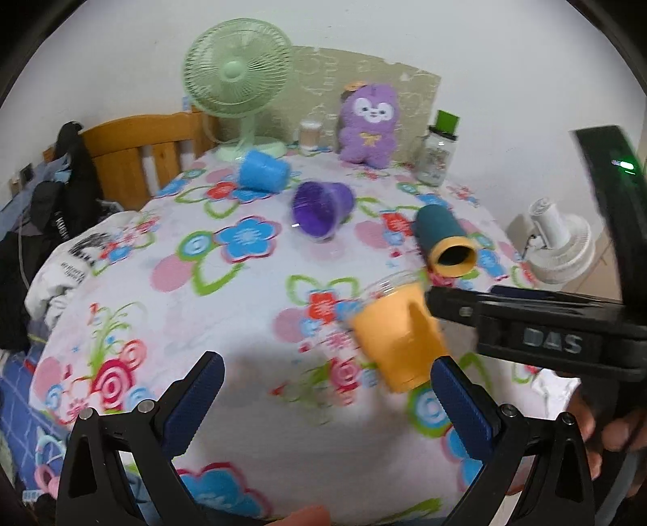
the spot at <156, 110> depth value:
48.3 cm.
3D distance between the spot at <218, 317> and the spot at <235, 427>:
10.5 cm.
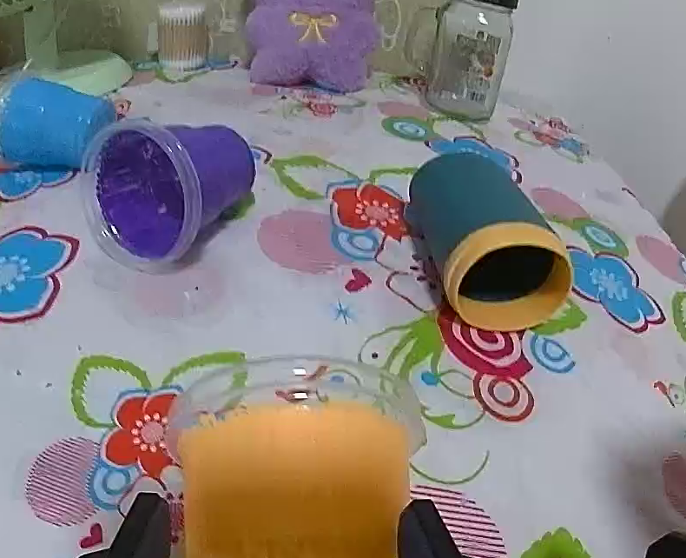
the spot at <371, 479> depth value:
12.0 cm.
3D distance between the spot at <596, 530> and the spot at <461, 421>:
7.6 cm.
